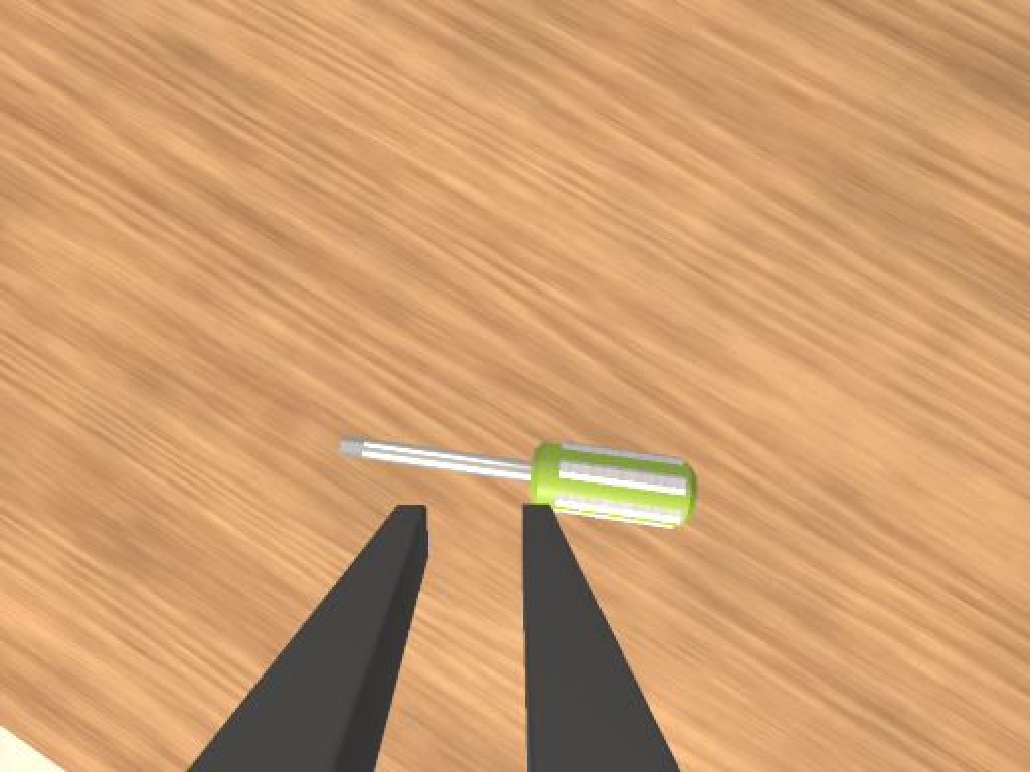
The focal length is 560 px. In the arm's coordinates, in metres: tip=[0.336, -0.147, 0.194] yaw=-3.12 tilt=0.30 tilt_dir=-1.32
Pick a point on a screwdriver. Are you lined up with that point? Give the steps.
Screwdriver: pixel (566, 477)
Spot straight below the gripper: (513, 463)
Error right in the picture ≈ 0.020 m
Error up in the picture ≈ -0.004 m
Picture right, in the arm's axes = (cos(yaw), sin(yaw)) = (cos(-3.12), sin(-3.12)) = (-1.000, -0.022)
Picture up, in the arm's axes = (-sin(yaw), cos(yaw)) = (0.022, -1.000)
Move = error right × picture right + error up × picture up = 0.020 × (-1.000, -0.022) + (-0.004) × (0.022, -1.000) = (-0.020, 0.004) m
Target = tip + move = (0.336, -0.147) + (-0.020, 0.004) = (0.316, -0.143) m
Distance to move = √((-0.020)² + 0.004²) = 0.02040 m
Lined up (within 0.02 m)? 0.02040 ≥ 0.02, so no
